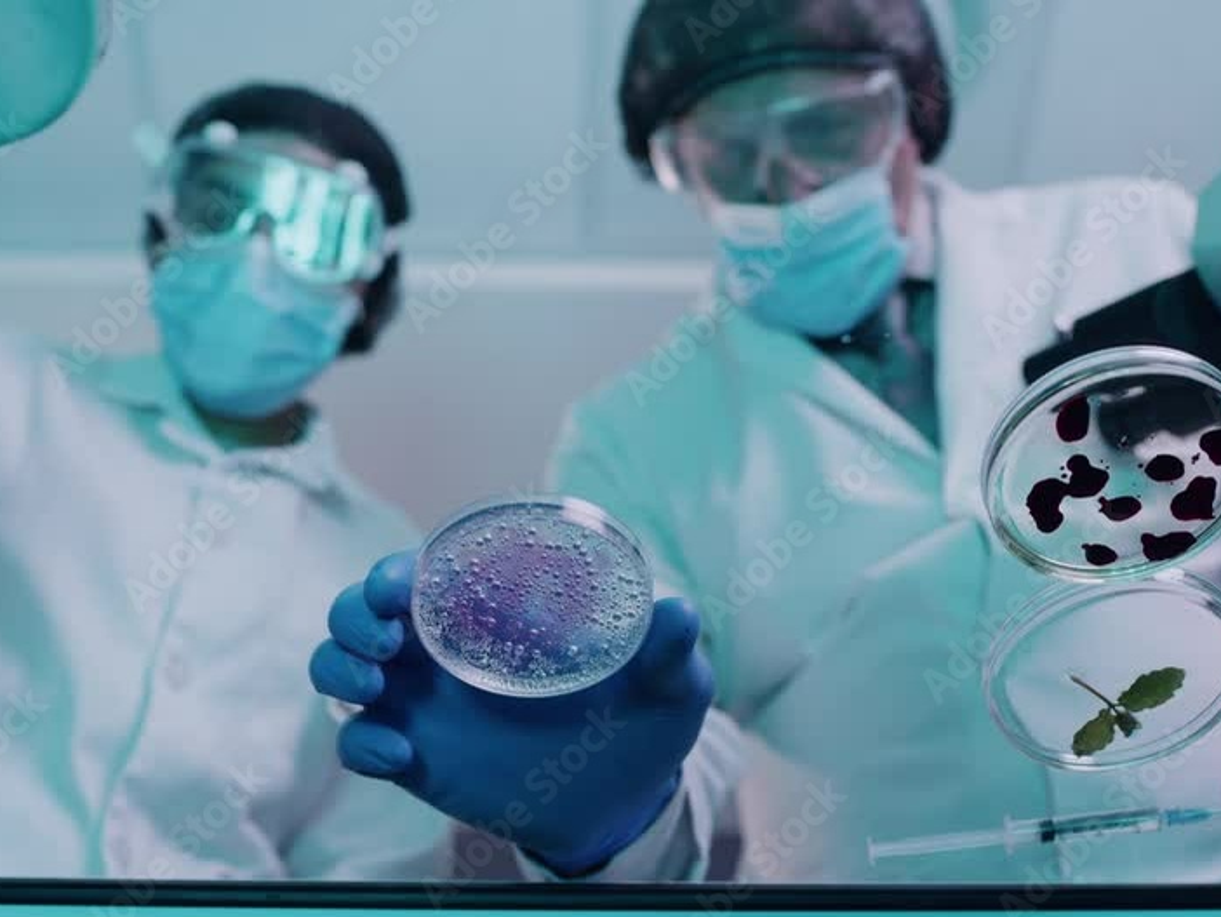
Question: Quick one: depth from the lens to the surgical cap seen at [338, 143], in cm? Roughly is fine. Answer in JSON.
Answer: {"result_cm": 125}

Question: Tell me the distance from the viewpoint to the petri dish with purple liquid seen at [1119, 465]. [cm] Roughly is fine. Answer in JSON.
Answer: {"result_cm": 77}

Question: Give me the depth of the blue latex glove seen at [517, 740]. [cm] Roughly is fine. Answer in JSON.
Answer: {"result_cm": 82}

